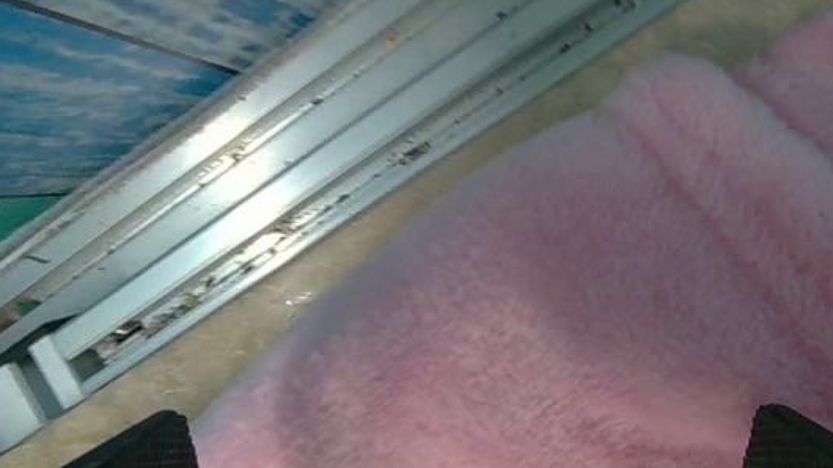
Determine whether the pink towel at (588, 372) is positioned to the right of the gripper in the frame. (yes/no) Yes
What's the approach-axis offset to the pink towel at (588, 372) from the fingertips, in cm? 1.2 cm
